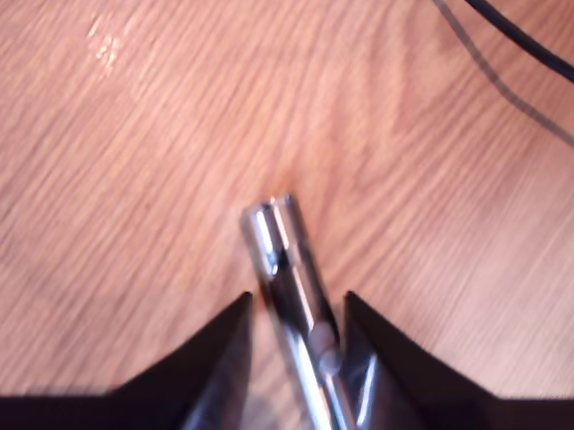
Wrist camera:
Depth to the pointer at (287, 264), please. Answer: The pointer at (287, 264) sits about 5.1 in away.
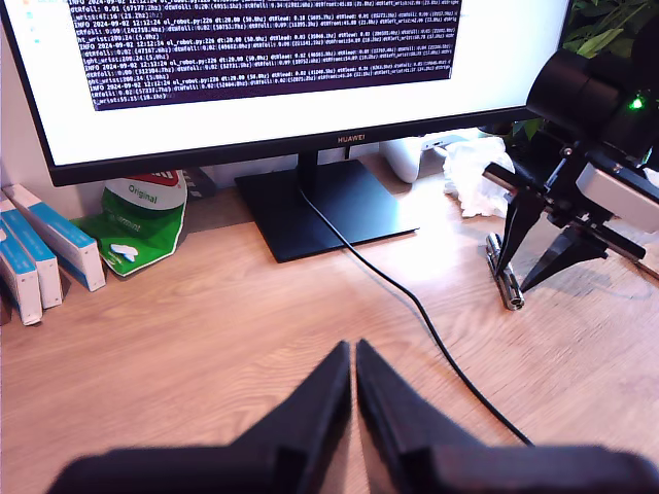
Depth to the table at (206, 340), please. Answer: The table at (206, 340) sits about 16.5 in away.
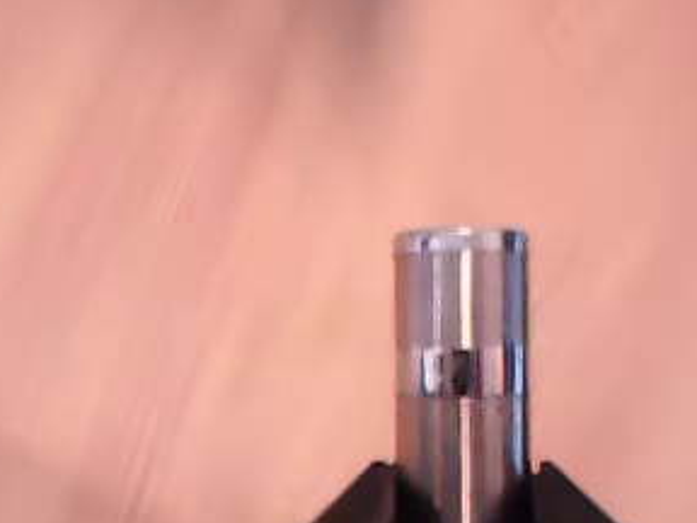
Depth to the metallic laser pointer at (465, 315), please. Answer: The metallic laser pointer at (465, 315) sits about 4.4 in away.
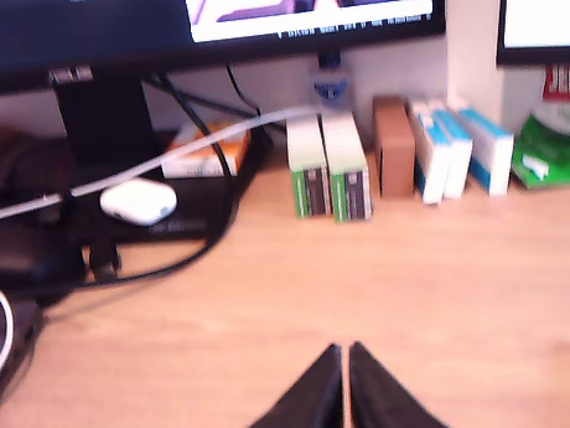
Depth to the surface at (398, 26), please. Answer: The surface at (398, 26) sits about 20.1 in away.
